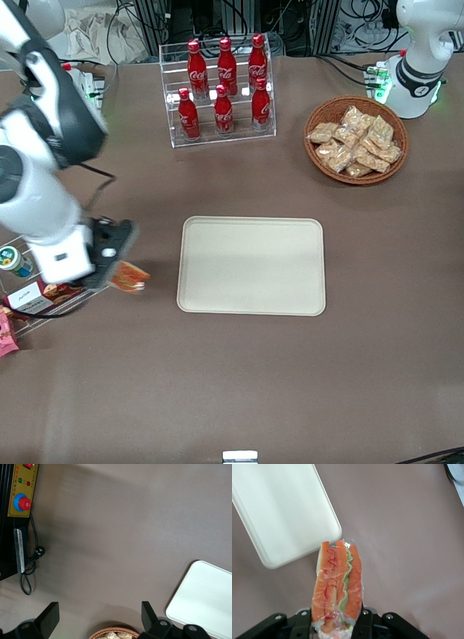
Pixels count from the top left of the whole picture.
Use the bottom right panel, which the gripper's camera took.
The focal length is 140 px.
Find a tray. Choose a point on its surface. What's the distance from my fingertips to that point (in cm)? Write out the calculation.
Where the fingertips would meet: pixel (340, 600), depth ≈ 15.5 cm
Tray: pixel (286, 511), depth ≈ 42.7 cm
Forward = object depth - fingertip depth = 42.7 - 15.5 = 27.2 cm
Right of the fingertips ≈ -18.3 cm
Down from the fingertips ≈ -17.6 cm
Total distance = √(forward² + right² + down²) = √(27.2² + (-18.3)² + (-17.6)²) = 37.2 cm
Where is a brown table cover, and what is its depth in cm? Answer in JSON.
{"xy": [406, 537], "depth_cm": 43.8}
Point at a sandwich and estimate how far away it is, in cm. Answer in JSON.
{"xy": [337, 584], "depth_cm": 13.5}
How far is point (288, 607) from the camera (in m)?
0.46
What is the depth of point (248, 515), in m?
0.43
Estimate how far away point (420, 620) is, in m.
0.46
